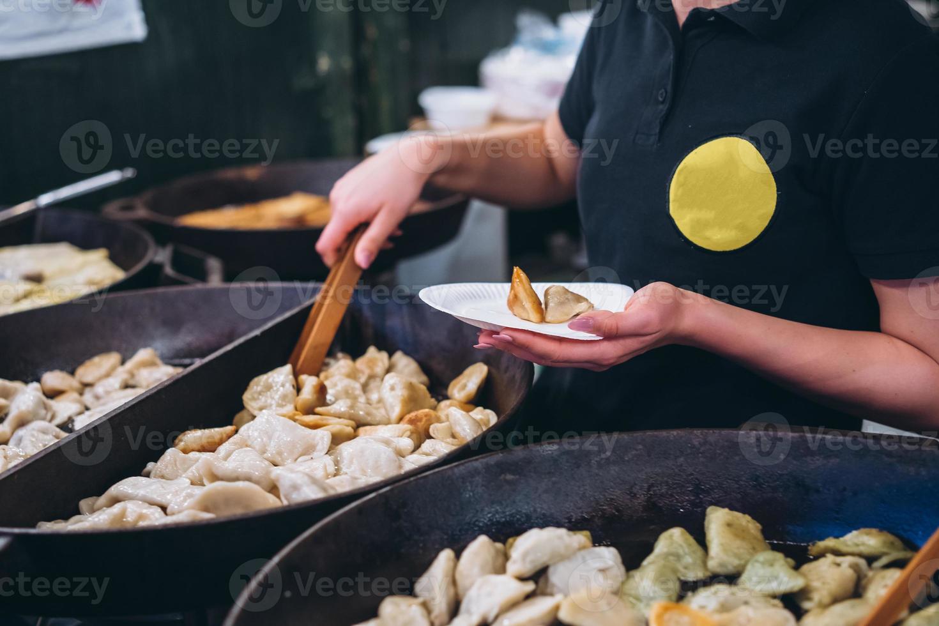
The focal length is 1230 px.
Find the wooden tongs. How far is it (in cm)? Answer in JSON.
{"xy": [328, 311], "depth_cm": 117.1}
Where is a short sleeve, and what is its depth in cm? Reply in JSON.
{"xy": [582, 83], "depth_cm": 124.6}
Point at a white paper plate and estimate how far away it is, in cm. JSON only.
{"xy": [499, 314], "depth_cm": 98.9}
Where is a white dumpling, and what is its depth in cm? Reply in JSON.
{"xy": [109, 517], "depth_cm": 92.8}
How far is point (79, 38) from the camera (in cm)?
167.9
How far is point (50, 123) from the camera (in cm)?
167.1
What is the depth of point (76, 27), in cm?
167.0
